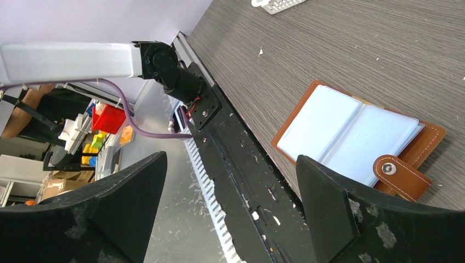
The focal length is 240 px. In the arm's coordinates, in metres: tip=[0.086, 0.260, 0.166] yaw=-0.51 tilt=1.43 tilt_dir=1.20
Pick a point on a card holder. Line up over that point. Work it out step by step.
Card holder: at (404, 183)
Going straight down, the gripper lands at: (335, 199)
Offset right in the picture: about 0.069 m
Offset up in the picture: about -0.005 m (measured in the arm's xy plane; from this camera angle, the point appears above the landing spot)
Picture right, in the arm's axes = (cos(yaw), sin(yaw)) = (cos(-0.51), sin(-0.51)) = (0.873, -0.488)
Picture up, in the arm's axes = (-sin(yaw), cos(yaw)) = (0.488, 0.873)
Move = offset right * picture right + offset up * picture up = 0.069 * (0.873, -0.488) + (-0.005) * (0.488, 0.873) = (0.058, -0.038) m
New position = tip + move = (0.086, 0.260) + (0.058, -0.038) = (0.144, 0.222) m
Distance to move = sqrt(0.058^2 + (-0.038)^2) = 0.069 m
Lined up before moving (within 0.02 m)? 0.069 >= 0.02, so no
